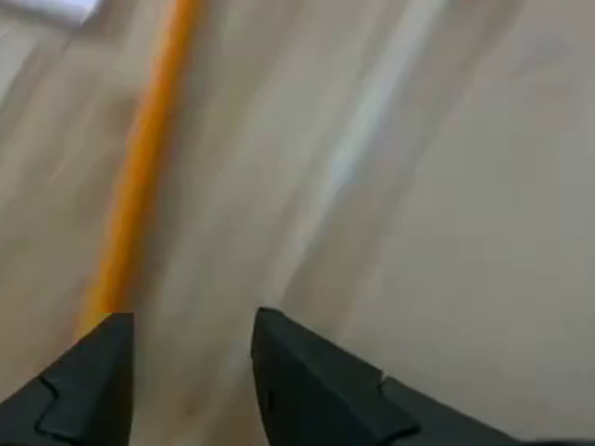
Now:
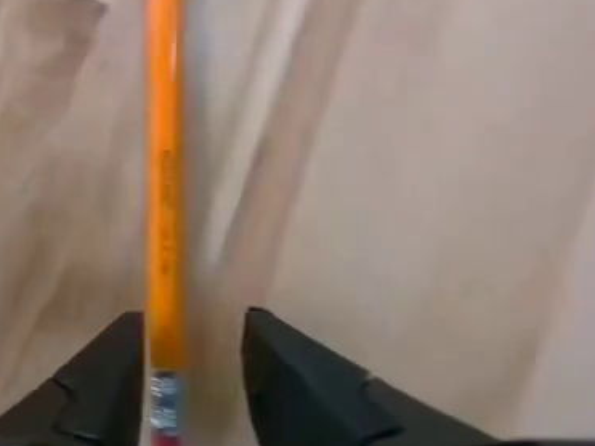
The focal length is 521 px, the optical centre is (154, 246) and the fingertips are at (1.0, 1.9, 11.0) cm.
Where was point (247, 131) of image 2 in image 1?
[315, 202]
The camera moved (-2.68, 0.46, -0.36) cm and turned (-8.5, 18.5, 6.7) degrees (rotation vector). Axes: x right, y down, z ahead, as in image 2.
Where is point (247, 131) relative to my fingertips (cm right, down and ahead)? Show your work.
Same point in image 1: (315, 202)
Lens distortion: small
With the camera's turn undone = (315, 202) rotated by (8.5, -18.5, -6.7) degrees = (133, 117)
Parallax in x = 133 - 247 = -114 px
Pixels from centre = 133 - 154 = -21 px
Depth = (focal length * move right - pixels from centre * move ahead) / parallax = (521 * (-2.68) - (-21) * (-0.36)) / (-114) = (-1396.28 - 7.56) / (-114) = -1403.84 / (-114) = 12.3 cm
Right of the camera = (x - centre x) * depth / focal length = (247 - 154) * 12.3 / 521 = 2.2 cm
Down from the camera = (y - centre y) * depth / focal length = (131 - 246) * 12.3 / 521 = -2.7 cm
From the fingertips = (right, down, depth) - fingertips = (2.2, -2.7, 12.3) - (1.0, 1.9, 11.0) = (1.2, -4.6, 1.3) cm
Between the fingers? no
